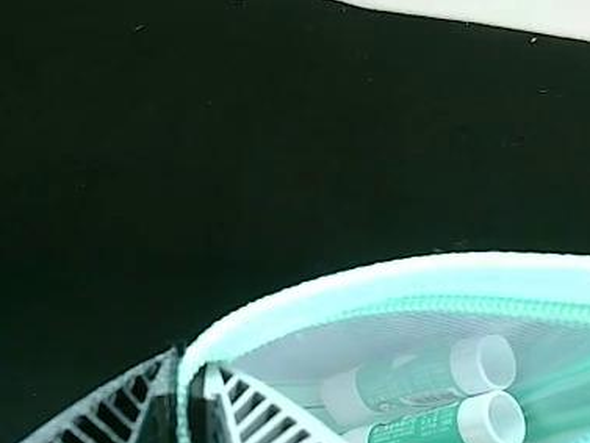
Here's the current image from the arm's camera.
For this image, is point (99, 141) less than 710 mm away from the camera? Yes
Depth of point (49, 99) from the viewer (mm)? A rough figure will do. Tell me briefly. Roughly 371 mm.
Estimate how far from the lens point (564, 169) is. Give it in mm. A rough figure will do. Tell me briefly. It's about 375 mm away.
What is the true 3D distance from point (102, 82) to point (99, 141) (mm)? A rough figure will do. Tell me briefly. I get 35 mm.
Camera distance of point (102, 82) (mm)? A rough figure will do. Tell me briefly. Roughly 376 mm from the viewpoint.
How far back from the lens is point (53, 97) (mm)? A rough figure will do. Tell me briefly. That's 371 mm.
